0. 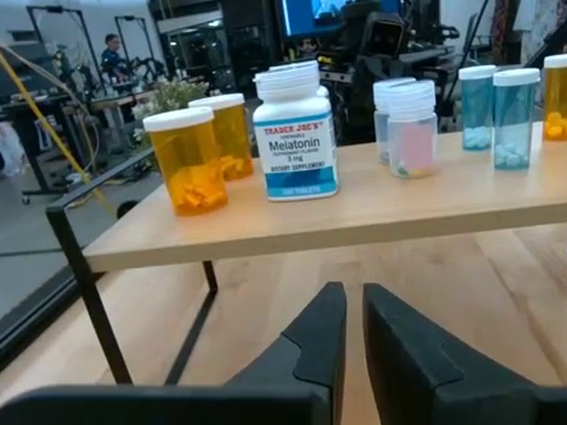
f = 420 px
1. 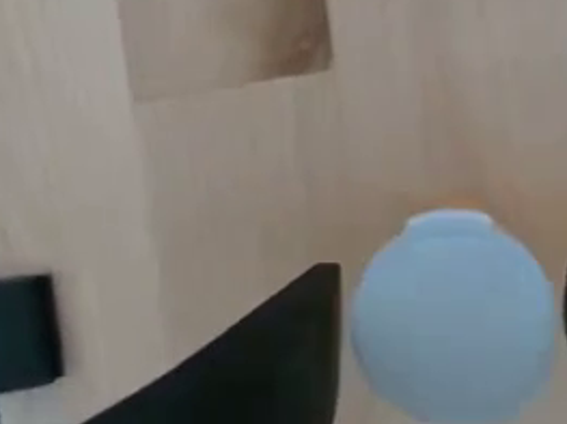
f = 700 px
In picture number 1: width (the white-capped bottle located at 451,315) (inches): 1.0
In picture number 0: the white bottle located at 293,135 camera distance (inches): 10.3
